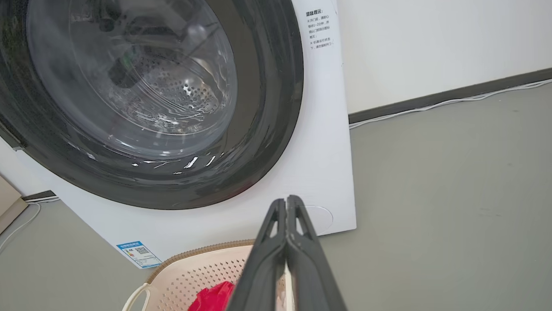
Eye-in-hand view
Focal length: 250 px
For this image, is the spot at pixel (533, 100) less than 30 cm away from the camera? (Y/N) N
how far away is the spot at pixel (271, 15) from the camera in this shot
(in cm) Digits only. 30.2
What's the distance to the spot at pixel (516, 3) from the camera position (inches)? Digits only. 27.2
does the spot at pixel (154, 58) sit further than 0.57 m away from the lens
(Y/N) N
